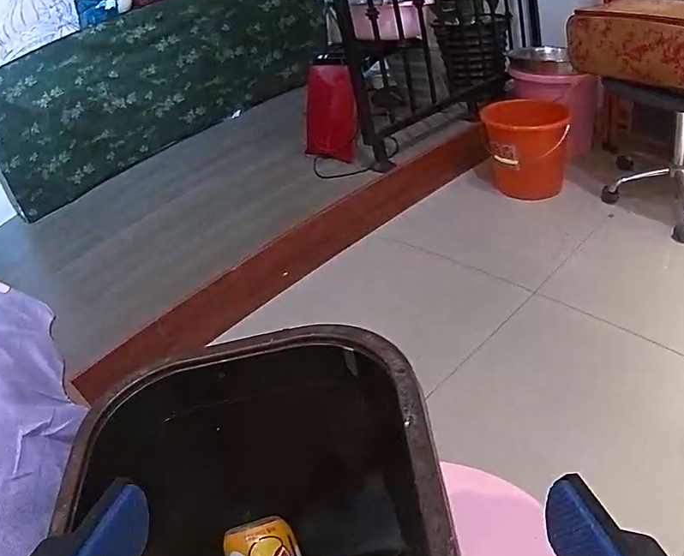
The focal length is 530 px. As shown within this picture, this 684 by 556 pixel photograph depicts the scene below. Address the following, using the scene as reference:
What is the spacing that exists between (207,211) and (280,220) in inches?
12.48

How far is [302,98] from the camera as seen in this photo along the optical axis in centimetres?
249.2

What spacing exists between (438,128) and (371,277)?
67.4 cm

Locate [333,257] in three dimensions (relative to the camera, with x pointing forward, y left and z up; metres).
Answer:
(1.488, 0.023, 0.058)

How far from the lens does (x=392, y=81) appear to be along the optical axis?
64.69 inches

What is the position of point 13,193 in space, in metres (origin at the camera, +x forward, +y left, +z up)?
(1.967, 1.424, 0.410)

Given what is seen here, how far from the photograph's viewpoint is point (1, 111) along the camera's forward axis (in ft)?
5.96

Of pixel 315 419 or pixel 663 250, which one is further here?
pixel 663 250

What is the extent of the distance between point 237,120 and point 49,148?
0.89m

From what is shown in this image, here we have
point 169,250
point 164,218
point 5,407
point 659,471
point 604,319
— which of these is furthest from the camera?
point 164,218

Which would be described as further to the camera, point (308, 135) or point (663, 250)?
point (308, 135)

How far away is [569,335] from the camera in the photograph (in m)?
1.04

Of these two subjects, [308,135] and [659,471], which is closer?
[659,471]

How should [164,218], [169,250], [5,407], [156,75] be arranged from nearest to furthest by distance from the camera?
[5,407]
[169,250]
[164,218]
[156,75]

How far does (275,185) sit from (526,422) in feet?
3.58

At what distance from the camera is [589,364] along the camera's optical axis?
960mm

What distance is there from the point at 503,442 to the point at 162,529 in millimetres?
690

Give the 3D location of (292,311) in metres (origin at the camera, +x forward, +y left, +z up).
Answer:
(1.320, 0.123, -0.083)

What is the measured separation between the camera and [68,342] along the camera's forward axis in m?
1.21

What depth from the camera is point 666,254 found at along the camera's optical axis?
118.2cm

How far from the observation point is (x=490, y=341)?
3.539ft

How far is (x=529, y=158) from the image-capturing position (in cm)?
144.7

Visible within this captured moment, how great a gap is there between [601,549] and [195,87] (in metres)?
2.57
